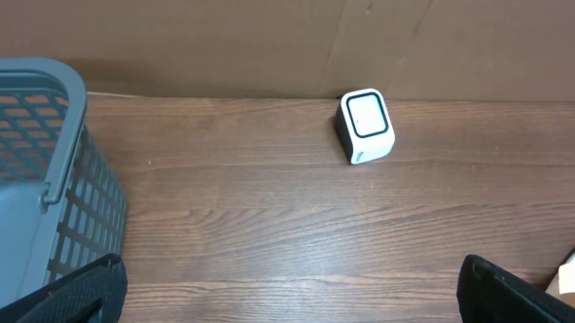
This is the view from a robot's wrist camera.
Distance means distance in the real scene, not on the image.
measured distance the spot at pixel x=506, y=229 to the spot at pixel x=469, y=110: 0.282 metres
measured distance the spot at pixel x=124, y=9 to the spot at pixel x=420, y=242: 0.649 metres
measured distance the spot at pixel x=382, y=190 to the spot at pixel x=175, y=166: 0.404 metres
